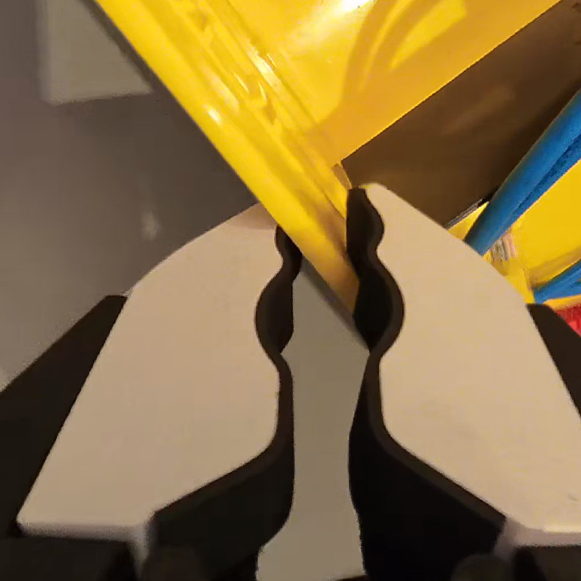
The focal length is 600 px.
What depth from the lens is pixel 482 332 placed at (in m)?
0.088

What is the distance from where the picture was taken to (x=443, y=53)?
0.190 m

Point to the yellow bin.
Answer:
[207,17]

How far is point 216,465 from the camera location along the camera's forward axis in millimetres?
72

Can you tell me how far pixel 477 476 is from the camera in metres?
0.069

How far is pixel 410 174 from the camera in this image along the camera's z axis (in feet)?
0.552

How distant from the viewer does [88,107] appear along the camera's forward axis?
0.638 feet

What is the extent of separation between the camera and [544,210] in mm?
222
